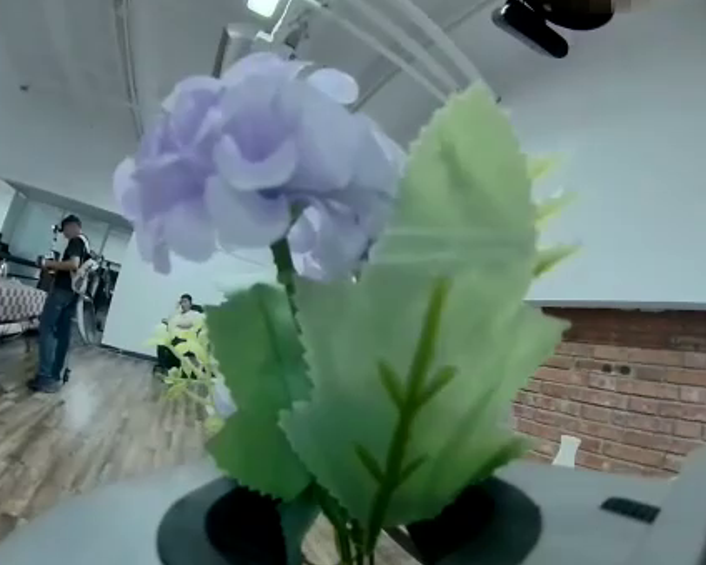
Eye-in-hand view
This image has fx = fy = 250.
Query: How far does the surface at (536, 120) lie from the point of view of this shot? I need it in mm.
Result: 1112 mm.
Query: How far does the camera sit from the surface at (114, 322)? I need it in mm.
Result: 2761 mm.
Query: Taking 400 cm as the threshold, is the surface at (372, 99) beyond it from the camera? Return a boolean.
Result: False
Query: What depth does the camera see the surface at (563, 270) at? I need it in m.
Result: 0.851 m.
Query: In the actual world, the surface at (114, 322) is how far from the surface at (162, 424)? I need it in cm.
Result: 227.9 cm.
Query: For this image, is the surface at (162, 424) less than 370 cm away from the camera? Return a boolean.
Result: True
